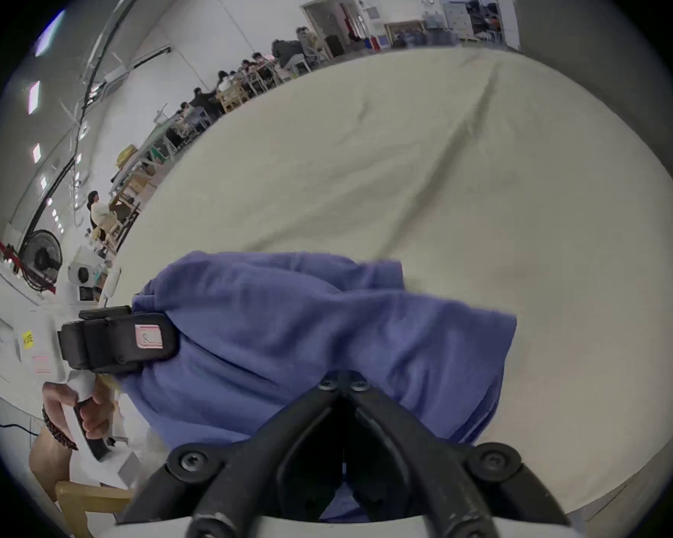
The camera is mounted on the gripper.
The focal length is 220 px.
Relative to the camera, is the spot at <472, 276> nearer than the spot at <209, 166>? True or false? true
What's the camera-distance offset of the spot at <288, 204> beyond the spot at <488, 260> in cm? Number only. 11.7
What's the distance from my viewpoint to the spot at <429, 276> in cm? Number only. 15.2
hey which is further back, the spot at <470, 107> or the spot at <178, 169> spot at <178, 169>
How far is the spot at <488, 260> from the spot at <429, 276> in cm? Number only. 5.0
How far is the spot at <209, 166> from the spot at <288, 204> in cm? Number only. 47.4
